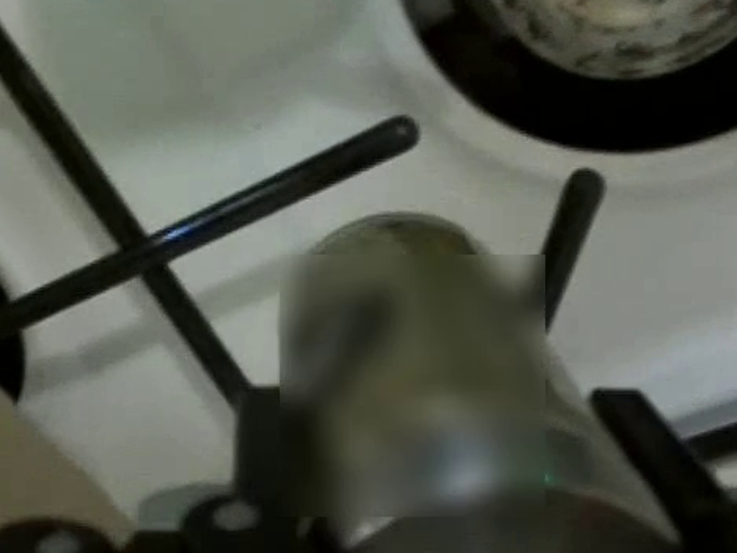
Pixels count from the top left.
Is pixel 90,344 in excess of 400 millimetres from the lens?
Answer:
no
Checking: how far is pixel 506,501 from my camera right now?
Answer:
129 millimetres
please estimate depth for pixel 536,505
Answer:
130 millimetres
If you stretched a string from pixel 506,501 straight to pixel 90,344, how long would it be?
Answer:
194 millimetres
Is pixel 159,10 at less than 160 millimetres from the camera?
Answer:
no
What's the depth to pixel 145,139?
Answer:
275 millimetres
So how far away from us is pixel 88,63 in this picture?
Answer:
267 millimetres
